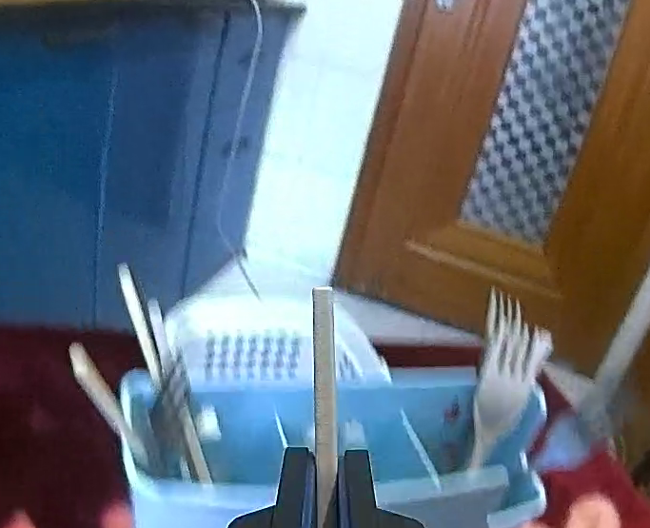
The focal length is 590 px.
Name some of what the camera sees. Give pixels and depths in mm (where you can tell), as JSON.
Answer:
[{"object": "light blue utensil box", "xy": [192, 499], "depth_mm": 180}, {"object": "wooden door", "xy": [554, 43], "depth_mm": 1349}, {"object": "thin pale chopstick", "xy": [325, 366]}]

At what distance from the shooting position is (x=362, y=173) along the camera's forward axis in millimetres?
1611

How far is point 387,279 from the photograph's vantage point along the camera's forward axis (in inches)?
67.20

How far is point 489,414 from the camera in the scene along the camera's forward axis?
0.888 ft

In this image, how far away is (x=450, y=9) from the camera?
1.38m

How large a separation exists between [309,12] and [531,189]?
0.77 m

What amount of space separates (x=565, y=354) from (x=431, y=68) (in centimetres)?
91.5

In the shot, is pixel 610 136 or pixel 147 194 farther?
pixel 610 136

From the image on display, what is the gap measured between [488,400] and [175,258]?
3.831ft

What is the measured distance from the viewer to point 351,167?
64.97 inches

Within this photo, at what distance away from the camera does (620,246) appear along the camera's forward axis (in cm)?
148.4

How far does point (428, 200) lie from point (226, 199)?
543 millimetres

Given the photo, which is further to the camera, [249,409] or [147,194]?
[147,194]

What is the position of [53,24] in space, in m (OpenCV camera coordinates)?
(-0.364, -0.330, 0.689)

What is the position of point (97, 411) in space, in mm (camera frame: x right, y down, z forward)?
(-161, 101, 383)

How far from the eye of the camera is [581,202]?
147.7 cm

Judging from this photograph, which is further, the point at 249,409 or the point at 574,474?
the point at 574,474

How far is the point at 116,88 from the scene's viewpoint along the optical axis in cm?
89.5
